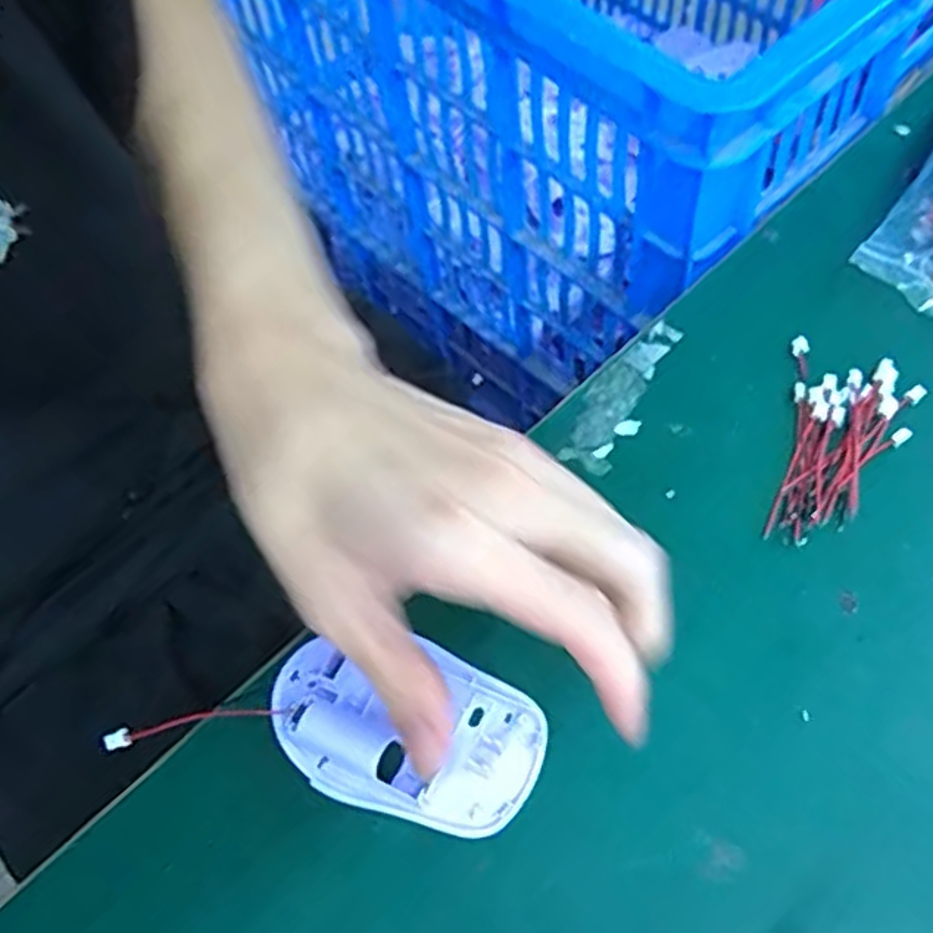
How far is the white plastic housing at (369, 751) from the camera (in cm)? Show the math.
Edge pixels: (271, 688), (541, 768)
Real size ~ 9.9 cm
Apparent size = sqrt((541 - 271)**2 + (768 - 688)**2) = 282 px
Focal length ~ 850 px
Depth = focal length * real size / apparent size = 850 * 9.9 / 282 = 29.8 cm
